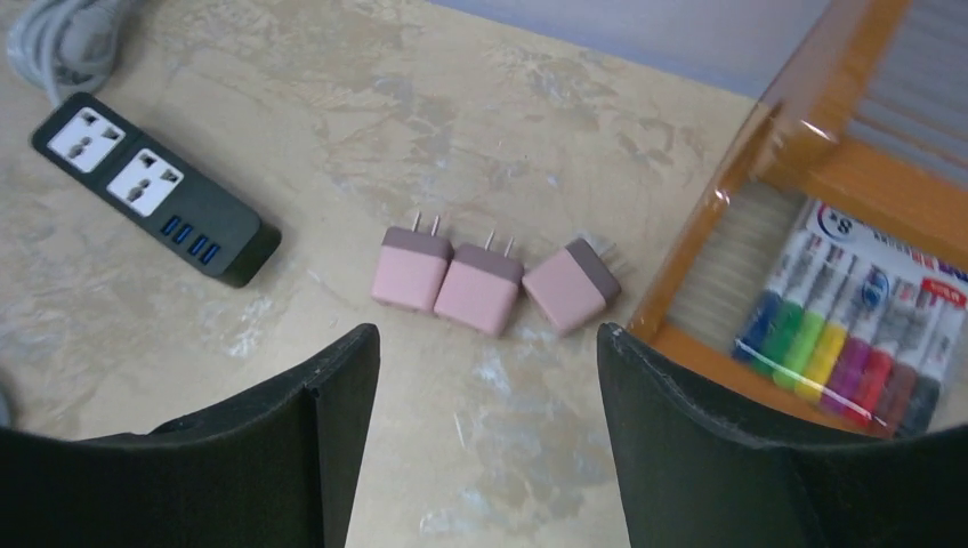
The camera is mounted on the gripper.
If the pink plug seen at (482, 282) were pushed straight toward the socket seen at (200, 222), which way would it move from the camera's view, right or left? left
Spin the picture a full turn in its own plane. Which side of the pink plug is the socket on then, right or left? left
